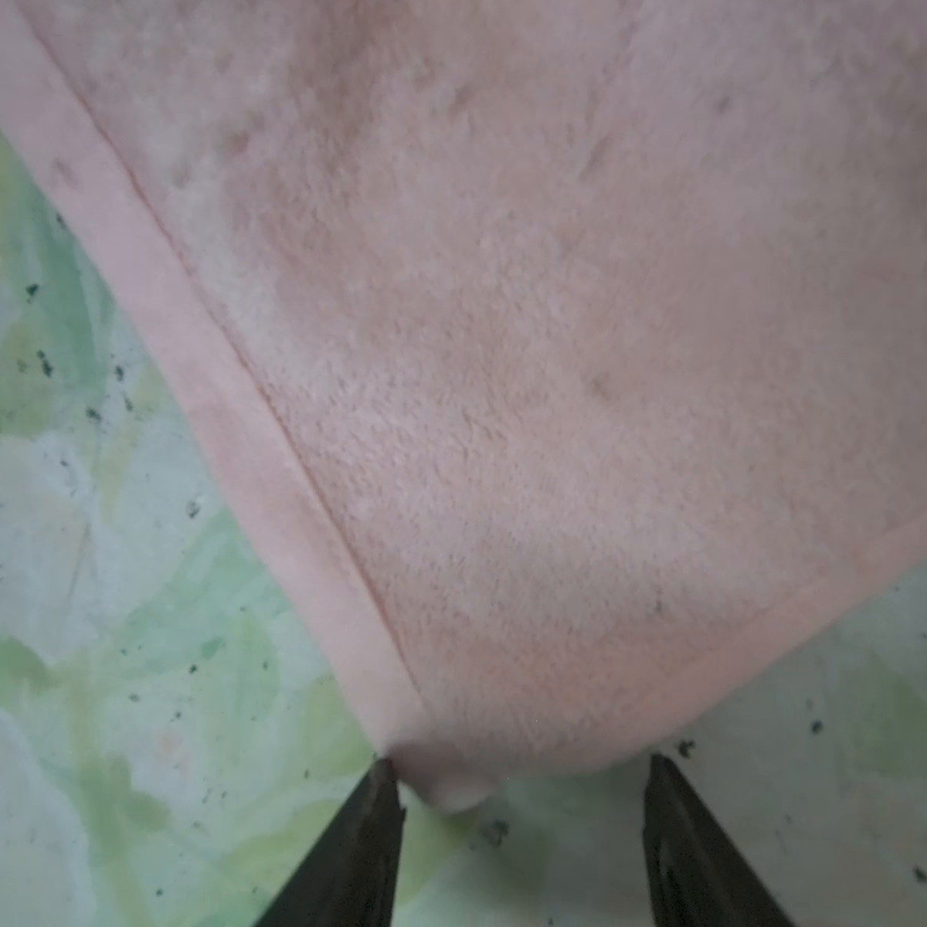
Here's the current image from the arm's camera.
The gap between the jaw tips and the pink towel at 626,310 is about 0.082m.
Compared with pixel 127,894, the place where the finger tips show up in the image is higher.
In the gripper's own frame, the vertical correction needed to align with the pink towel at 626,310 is 0.073m up.
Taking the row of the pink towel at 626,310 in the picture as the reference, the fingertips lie below it.
